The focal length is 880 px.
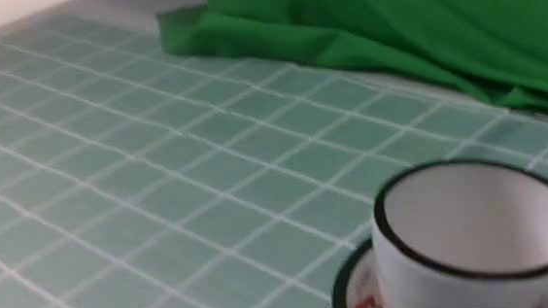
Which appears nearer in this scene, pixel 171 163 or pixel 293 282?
pixel 293 282

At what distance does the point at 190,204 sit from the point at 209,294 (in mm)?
90

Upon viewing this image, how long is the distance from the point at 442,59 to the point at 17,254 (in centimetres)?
29.7

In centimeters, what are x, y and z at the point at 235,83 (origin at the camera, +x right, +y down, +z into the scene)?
(-2.9, -5.4, 67.0)

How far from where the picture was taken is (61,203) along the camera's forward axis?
556mm

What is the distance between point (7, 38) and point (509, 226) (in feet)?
2.097

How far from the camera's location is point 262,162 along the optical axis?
1.817ft

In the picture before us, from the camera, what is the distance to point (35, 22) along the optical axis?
88.7cm

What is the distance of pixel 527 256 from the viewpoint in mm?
327

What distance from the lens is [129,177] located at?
56.8cm

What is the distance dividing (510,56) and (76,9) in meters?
0.498

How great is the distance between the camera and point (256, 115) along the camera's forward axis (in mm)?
615

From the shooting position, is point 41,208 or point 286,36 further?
point 286,36

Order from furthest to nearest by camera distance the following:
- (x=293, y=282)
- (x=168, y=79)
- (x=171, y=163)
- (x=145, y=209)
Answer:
(x=168, y=79) → (x=171, y=163) → (x=145, y=209) → (x=293, y=282)

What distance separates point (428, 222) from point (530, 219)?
0.039 m

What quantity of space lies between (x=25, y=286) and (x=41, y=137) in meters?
0.185

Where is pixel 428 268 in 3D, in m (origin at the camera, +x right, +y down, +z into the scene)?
(0.052, 0.038, 0.290)

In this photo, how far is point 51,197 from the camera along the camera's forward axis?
56.4 cm

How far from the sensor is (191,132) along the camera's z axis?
1.997ft

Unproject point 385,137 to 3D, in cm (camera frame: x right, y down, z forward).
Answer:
(7.0, -1.0, 55.2)

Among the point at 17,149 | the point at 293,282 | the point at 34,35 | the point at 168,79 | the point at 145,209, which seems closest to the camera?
the point at 293,282

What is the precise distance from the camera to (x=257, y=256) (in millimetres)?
467

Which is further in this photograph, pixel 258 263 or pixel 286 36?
pixel 286 36
